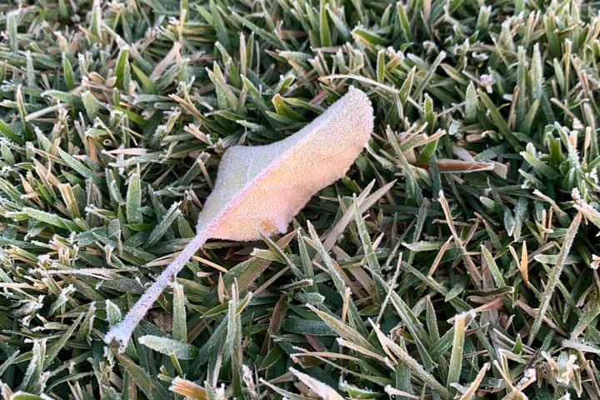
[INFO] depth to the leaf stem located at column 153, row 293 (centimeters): 20.9
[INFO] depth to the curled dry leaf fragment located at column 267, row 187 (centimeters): 21.9
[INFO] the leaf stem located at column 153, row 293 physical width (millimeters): 3
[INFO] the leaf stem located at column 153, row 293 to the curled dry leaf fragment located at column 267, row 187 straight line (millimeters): 37
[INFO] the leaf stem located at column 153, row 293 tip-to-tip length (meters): 0.034
